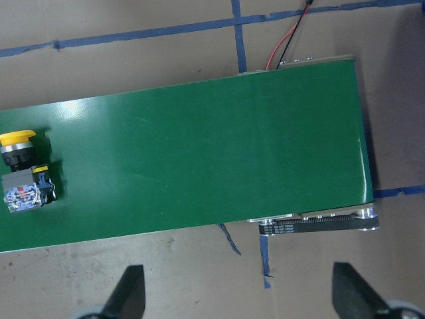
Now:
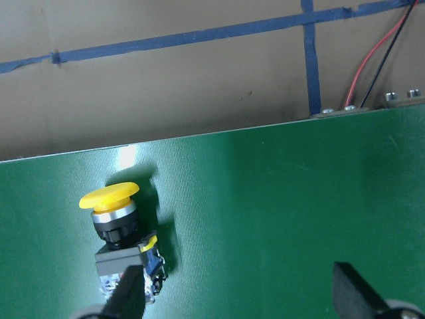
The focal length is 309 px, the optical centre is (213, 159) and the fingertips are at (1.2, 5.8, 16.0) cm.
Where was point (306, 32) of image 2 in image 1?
[236, 30]
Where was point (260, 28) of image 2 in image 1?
[205, 27]
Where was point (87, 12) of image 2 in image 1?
[81, 13]
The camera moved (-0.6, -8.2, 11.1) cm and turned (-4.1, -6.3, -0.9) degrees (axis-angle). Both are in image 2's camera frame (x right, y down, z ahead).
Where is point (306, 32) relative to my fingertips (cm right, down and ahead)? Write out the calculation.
In image 1: (236, 30)
Lens distortion: small
Corrected for the turn = (236, 30) rotated by (4.1, 6.3, 0.9) degrees = (274, 2)
Disparity in x = 274 − 306 = -32 px
Pixels from centre = 274 − 213 = 61 px
Depth = (focal length × move right − pixels from centre × move ahead) / disparity = (309 × (-0.6) − 61 × 11.1) / (-32) = (-185.4 − 677.1) / (-32) = -862.5 / (-32) = 27.0 cm
Right of the camera = (x − centre x) × depth / focal length = (306 − 213) × 27.0 / 309 = 8.1 cm
Down from the camera = (y − centre y) × depth / focal length = (32 − 159) × 27.0 / 309 = -11.1 cm
From the fingertips = (right, down, depth) − fingertips = (8.1, -11.1, 27.0) − (1.2, 5.8, 16.0) = (6.9, -16.9, 11.0) cm
Between the fingers? no
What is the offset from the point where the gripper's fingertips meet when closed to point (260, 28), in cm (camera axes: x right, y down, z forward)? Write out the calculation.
In image 1: (205, 27)
Lens distortion: small
Corrected for the turn = (205, 27) rotated by (4.1, 6.3, 0.9) degrees = (242, 0)
Disparity in y = 0 − 28 = -28 px
Pixels from centre = 0 − 159 = -159 px
Depth = (focal length × move down − pixels from centre × move ahead) / disparity = (309 × (-8.2) − (-159) × 11.1) / (-28) = (-2533.8 − (-1764.9)) / (-28) = -768.9 / (-28) = 27.5 cm
Right of the camera = (x − centre x) × depth / focal length = (260 − 213) × 27.5 / 309 = 4.2 cm
Down from the camera = (y − centre y) × depth / focal length = (28 − 159) × 27.5 / 309 = -11.7 cm
From the fingertips = (right, down, depth) − fingertips = (4.2, -11.7, 27.5) − (1.2, 5.8, 16.0) = (3.0, -17.5, 11.5) cm
Between the fingers? no
